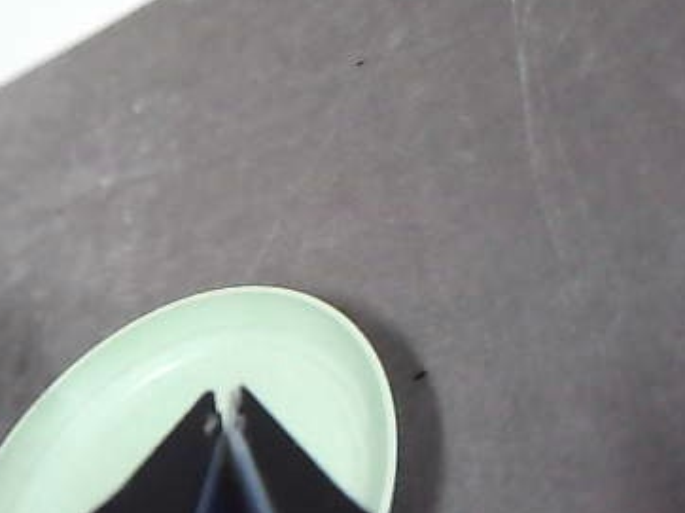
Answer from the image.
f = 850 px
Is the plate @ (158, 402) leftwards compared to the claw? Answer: Yes
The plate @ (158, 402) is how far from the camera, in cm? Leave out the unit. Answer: 39.0
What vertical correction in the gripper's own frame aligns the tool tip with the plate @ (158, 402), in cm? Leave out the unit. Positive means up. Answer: -13.5
